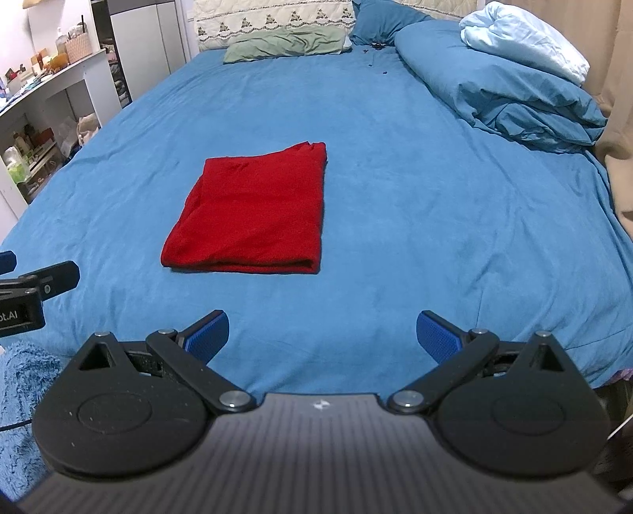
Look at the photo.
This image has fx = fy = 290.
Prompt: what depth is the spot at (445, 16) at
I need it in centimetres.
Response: 123.4

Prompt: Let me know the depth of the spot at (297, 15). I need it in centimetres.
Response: 127.9

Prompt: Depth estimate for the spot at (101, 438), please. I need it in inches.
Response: 1.6

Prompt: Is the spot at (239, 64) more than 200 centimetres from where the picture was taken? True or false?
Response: False.

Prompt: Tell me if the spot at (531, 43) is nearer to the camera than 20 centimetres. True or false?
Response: False.

